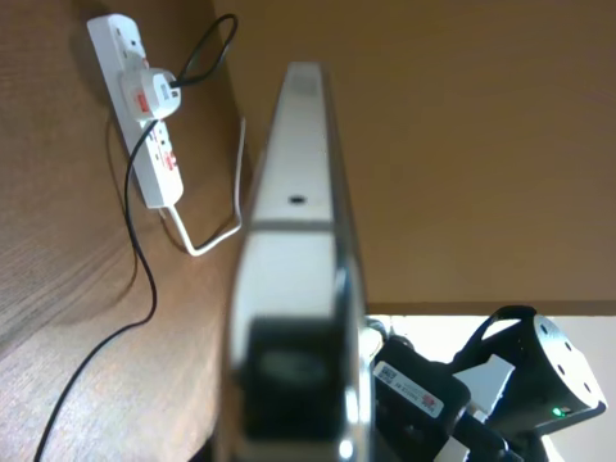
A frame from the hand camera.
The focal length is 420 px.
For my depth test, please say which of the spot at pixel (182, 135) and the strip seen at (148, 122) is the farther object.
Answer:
spot at pixel (182, 135)
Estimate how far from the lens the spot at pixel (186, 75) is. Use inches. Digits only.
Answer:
24.5
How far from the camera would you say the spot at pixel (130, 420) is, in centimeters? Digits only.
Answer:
42.0
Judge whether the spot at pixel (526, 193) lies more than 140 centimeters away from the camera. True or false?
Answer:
false
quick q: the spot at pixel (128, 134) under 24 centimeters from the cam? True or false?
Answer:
false
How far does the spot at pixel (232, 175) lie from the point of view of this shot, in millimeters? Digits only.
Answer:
770
